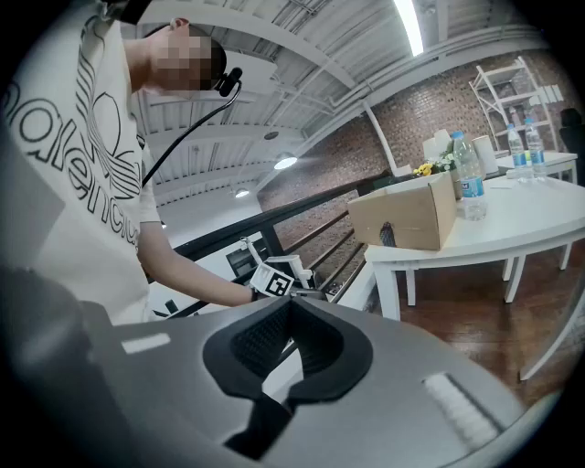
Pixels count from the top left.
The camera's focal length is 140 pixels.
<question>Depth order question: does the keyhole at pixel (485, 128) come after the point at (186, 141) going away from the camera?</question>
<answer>I don't see any keyhole in this image.</answer>
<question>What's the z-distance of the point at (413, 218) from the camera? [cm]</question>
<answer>21.9cm</answer>
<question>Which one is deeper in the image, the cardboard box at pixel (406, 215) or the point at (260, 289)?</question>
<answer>the point at (260, 289)</answer>
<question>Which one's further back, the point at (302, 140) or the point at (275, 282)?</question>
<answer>the point at (302, 140)</answer>
